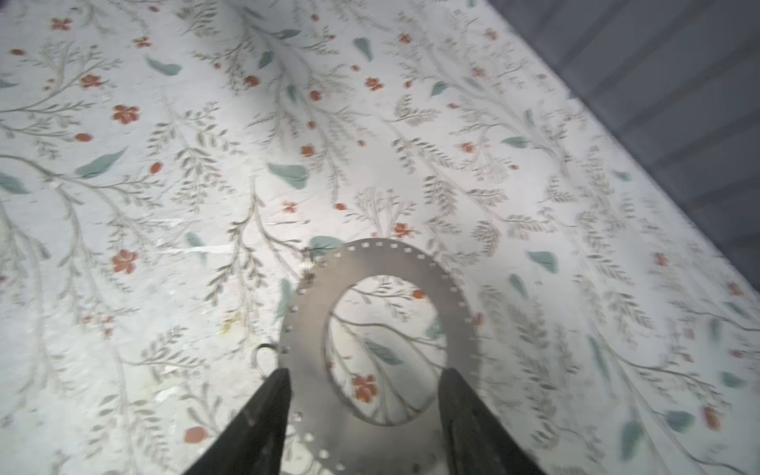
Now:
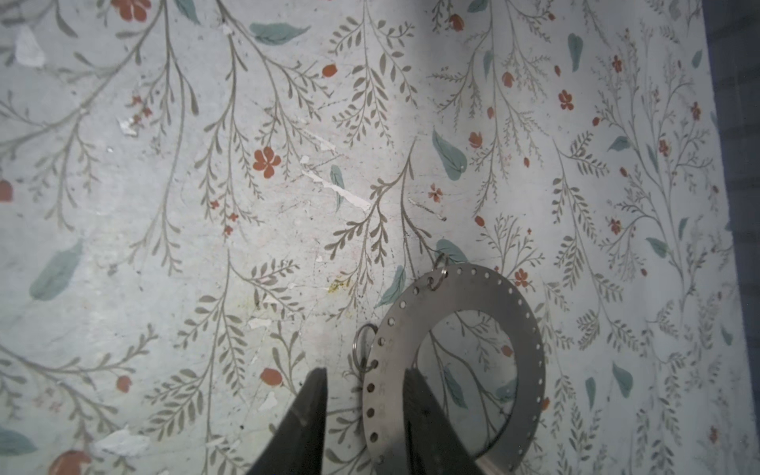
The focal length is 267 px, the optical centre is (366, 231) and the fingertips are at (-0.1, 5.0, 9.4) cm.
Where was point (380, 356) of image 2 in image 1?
[289, 362]
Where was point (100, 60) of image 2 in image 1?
out of view
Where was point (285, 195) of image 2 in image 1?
[152, 278]
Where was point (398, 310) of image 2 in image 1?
[292, 315]
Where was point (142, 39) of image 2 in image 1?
out of view
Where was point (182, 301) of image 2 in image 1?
[84, 414]
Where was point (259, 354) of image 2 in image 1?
[176, 421]
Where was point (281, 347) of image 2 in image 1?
[195, 404]
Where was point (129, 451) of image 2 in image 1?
out of view
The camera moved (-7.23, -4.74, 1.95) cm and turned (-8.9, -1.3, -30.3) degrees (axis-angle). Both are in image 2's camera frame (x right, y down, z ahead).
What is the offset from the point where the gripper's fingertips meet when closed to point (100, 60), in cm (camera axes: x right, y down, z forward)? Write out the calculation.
Match in image 1: out of view, so can't triangulate
Depth by eye ~ 11.9 cm
Right of the camera ~ -11.9 cm
Down from the camera ~ -7.2 cm
Offset = (right, down, depth) - fingertips = (-11.9, -7.2, 11.9) - (-0.1, 5.0, 9.4) = (-11.8, -12.2, 2.5) cm
If I closed now, would that point be between the fingertips? no
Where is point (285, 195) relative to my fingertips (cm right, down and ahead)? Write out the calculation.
Match in image 1: (152, 278)
Lens distortion: small
Without the rotation = (152, 278) rotated by (8.9, 1.3, 30.3) degrees = (174, 125)
Parallax in x = 174 - 285 = -111 px
Pixels from centre = 174 - 366 = -192 px
Depth = (focal length * move right - pixels from centre * move ahead) / parallax = (267 * (-7.23) - (-192) * 1.95) / (-111) = (-1930.41 - (-374.4)) / (-111) = -1556.01 / (-111) = 14.0 cm
Right of the camera = (x - centre x) * depth / focal length = (285 - 366) * 14.0 / 267 = -4.2 cm
Down from the camera = (y - centre y) * depth / focal length = (195 - 231) * 14.0 / 267 = -1.9 cm
Offset = (right, down, depth) - fingertips = (-4.2, -1.9, 14.0) - (-0.1, 5.0, 9.4) = (-4.1, -6.9, 4.6) cm
If I closed now, would that point be between the fingertips? no
